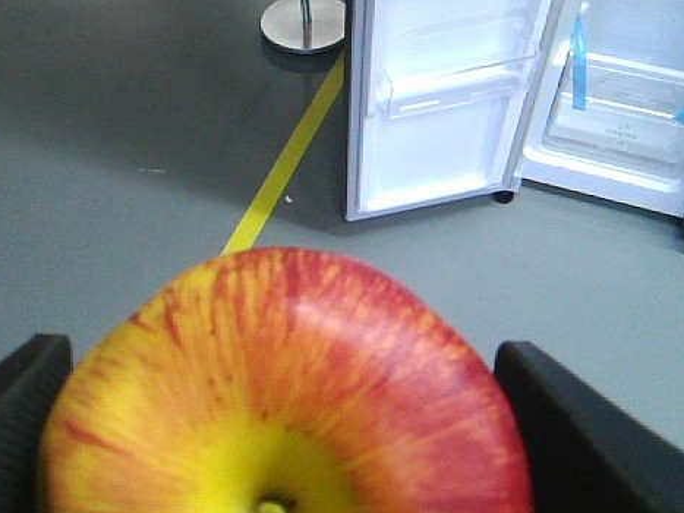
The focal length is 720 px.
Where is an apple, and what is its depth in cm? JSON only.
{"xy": [283, 424], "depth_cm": 9.4}
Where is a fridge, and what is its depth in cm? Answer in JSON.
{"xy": [549, 31], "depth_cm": 127.8}
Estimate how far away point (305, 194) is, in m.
1.70
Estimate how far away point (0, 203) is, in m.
1.73
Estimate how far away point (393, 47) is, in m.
1.22
